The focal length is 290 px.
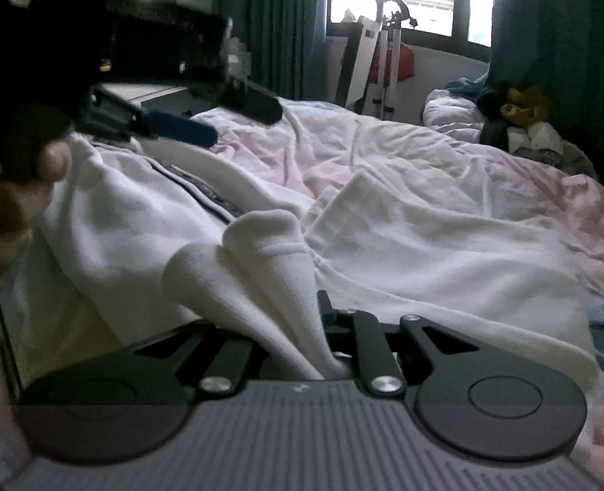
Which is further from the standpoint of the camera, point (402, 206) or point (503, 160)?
point (503, 160)

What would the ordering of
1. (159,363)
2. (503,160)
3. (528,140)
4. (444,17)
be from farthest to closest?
(444,17)
(528,140)
(503,160)
(159,363)

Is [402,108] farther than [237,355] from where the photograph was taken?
Yes

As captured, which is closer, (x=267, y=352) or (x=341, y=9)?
(x=267, y=352)

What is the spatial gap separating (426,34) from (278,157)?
1.504 m

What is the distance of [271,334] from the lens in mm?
78

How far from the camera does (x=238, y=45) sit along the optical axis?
1.489 meters

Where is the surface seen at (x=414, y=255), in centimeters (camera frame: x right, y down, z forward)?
(9.2, 0.8, 22.5)

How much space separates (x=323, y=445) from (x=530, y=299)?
8.09 inches

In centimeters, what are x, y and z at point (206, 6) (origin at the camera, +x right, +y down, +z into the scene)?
(-67.1, -164.9, 144.0)

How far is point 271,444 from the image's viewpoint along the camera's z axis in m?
0.041

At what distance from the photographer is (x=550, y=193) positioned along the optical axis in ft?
1.203

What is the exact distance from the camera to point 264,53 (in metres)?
1.510

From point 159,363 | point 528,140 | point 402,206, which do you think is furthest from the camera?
point 528,140

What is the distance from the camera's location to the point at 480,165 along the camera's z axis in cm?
41.3

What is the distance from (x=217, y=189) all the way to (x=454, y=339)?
277mm

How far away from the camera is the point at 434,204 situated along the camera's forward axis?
36.6 centimetres

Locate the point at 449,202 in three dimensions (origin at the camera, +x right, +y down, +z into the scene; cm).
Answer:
(20.6, -5.9, 37.0)

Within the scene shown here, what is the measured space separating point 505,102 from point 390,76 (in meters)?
0.522

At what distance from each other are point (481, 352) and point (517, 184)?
461mm

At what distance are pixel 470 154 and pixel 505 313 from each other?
0.396m

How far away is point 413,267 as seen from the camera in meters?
0.217

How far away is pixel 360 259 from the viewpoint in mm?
227
